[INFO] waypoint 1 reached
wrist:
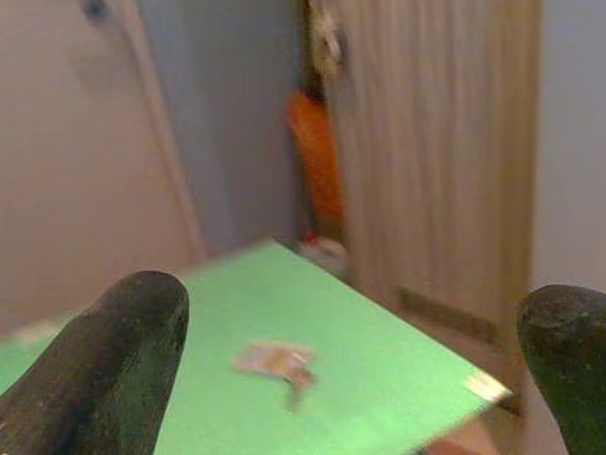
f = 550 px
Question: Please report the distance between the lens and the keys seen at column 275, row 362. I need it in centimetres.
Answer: 55.4

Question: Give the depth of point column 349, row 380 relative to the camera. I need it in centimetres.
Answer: 51.3

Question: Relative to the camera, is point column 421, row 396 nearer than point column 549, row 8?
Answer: Yes.

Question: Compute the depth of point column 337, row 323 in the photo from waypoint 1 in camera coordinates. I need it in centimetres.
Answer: 60.4

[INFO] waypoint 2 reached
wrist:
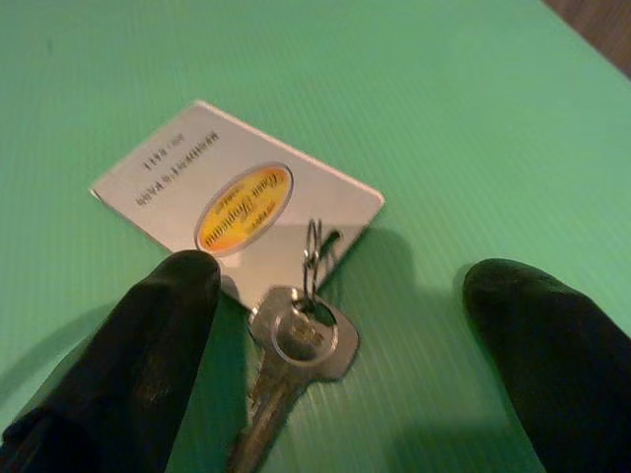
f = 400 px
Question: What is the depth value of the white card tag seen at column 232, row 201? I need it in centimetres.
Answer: 11.8

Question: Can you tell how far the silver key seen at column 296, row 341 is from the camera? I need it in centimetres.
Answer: 9.4

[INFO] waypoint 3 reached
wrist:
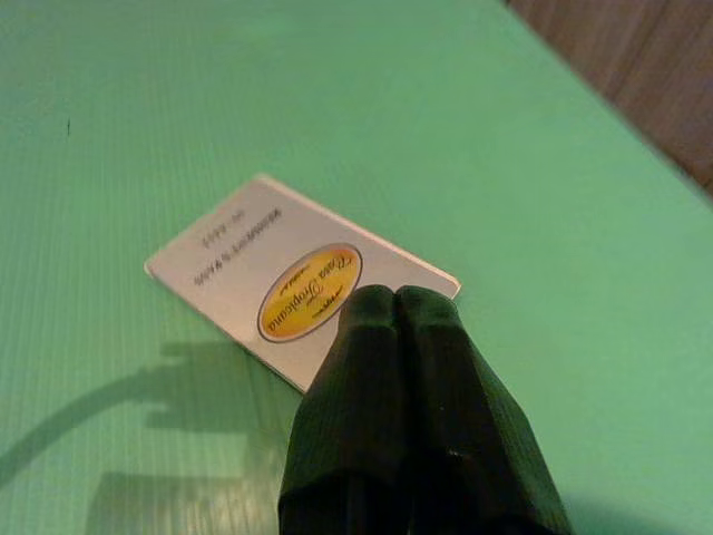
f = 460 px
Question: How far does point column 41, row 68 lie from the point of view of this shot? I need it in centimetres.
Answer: 20.9

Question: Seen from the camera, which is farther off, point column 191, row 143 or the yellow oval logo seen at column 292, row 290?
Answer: point column 191, row 143

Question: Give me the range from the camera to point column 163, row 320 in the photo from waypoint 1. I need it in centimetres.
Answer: 8.8

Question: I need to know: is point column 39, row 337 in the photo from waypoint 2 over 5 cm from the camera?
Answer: Yes.

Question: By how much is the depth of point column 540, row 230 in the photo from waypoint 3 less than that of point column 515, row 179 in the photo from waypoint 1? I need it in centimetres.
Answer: 73.7

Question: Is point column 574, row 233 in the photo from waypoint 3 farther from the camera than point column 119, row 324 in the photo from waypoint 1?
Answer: Yes.

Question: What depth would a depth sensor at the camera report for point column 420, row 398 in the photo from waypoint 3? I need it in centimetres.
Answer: 6.4

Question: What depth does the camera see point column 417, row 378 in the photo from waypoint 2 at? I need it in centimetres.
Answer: 9.5

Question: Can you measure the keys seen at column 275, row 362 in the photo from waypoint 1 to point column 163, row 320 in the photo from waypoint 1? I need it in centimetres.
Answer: 48.2

